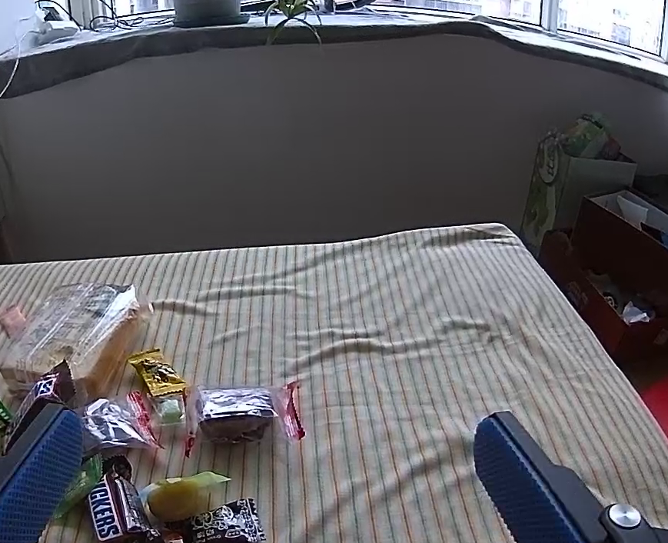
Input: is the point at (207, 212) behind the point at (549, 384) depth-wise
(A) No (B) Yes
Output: B
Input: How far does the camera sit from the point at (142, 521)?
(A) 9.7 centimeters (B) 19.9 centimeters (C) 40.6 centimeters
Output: B
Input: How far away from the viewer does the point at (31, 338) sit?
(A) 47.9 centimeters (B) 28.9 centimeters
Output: B
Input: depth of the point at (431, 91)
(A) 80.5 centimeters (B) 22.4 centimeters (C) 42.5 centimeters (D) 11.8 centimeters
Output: A
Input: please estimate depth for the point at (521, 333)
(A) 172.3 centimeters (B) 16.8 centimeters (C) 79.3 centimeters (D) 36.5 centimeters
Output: D
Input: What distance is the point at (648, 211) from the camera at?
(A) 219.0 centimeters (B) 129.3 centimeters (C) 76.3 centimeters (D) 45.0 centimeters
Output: C
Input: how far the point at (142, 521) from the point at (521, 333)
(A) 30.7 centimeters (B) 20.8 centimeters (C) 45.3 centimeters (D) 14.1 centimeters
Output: A
